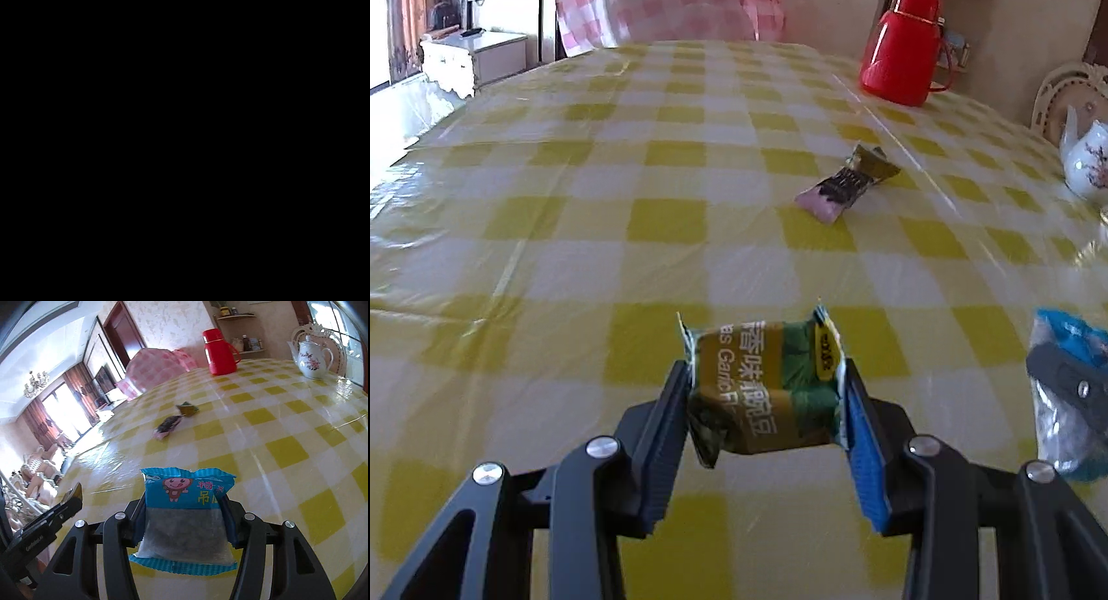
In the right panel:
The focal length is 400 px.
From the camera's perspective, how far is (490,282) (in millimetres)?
222

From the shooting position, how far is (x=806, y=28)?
116.8 cm

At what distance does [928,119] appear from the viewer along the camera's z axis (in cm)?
58.9

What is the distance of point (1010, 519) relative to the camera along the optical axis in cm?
6.1

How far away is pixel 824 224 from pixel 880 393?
15.4cm

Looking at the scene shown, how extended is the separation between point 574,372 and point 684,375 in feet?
0.349

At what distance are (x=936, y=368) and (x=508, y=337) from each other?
0.251 metres

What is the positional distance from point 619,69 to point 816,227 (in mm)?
479

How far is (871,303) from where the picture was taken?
25.4 centimetres

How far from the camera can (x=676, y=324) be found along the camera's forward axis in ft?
0.731

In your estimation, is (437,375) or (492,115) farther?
(492,115)

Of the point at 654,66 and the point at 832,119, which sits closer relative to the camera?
the point at 832,119

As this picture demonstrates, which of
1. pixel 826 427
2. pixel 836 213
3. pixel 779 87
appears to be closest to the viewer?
pixel 826 427

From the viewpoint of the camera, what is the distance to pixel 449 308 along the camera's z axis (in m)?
0.203

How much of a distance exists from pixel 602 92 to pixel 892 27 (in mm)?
507

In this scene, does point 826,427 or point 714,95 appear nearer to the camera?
point 826,427

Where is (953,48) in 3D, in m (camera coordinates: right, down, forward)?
(0.752, -0.887, 1.068)

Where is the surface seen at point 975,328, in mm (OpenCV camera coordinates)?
(167, 23, 249)

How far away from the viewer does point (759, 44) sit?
83.7 cm

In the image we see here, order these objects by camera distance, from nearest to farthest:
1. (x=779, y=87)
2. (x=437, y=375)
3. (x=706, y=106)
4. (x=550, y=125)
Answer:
(x=437, y=375) < (x=550, y=125) < (x=706, y=106) < (x=779, y=87)

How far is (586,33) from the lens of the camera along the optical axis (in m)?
0.920

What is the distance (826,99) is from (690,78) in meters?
0.216

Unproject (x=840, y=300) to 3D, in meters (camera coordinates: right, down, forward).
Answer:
(0.065, 0.001, 0.252)
